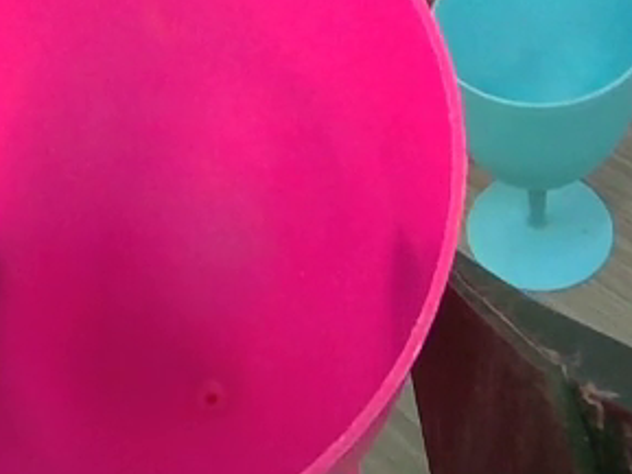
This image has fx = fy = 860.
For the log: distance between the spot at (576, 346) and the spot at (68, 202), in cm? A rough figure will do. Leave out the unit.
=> 9
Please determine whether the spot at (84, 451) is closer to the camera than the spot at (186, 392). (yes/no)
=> Yes.
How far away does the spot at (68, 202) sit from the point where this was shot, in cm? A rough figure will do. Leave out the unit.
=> 15
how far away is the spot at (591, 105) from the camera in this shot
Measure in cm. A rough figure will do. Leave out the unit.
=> 33
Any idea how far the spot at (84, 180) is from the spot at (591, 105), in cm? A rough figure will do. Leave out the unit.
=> 23
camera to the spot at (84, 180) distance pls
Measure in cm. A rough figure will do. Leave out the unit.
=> 15
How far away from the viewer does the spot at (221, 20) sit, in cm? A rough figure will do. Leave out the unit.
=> 14
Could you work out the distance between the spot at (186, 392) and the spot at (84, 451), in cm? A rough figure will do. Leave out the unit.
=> 4
